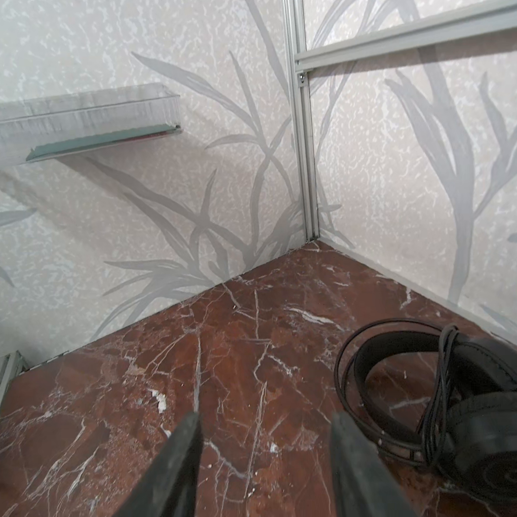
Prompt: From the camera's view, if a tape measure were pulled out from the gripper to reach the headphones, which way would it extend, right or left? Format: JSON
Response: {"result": "right"}

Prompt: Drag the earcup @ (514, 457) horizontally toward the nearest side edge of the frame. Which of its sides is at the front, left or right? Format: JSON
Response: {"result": "right"}

